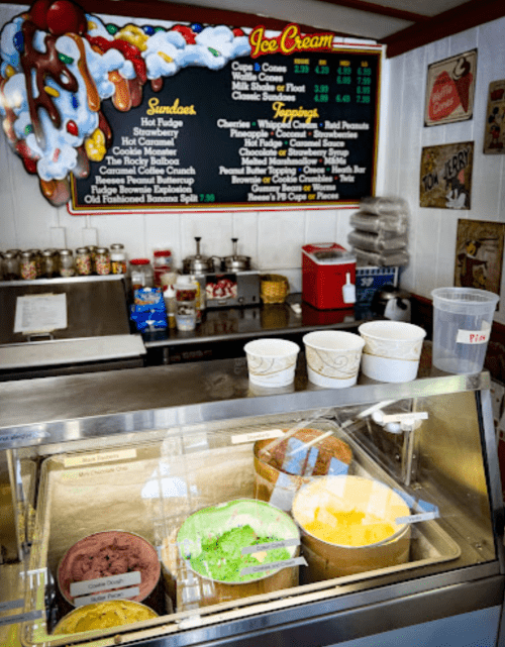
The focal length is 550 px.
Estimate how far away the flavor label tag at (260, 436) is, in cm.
140.6
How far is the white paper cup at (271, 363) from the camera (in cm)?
129.3
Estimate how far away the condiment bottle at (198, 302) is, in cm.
330.7
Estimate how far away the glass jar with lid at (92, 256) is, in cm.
330.4
